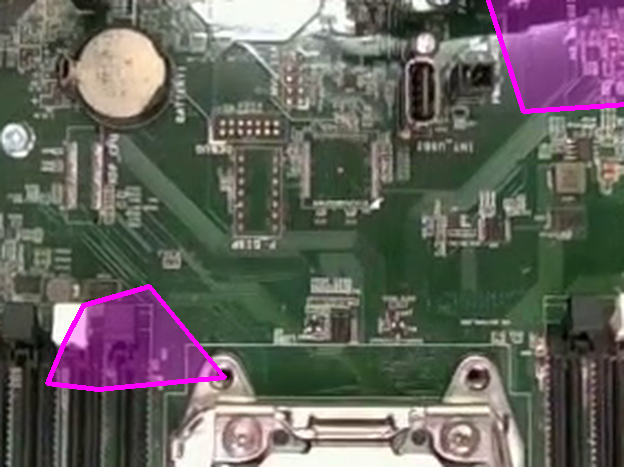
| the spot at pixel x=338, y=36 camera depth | 19.7 centimetres |
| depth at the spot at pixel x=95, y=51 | 19.0 centimetres |
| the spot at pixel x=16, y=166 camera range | 19.4 centimetres |
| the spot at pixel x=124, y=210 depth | 19.4 centimetres |
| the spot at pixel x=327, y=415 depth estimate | 18.7 centimetres |
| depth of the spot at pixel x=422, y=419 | 18.8 centimetres |
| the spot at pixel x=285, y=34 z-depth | 19.7 centimetres |
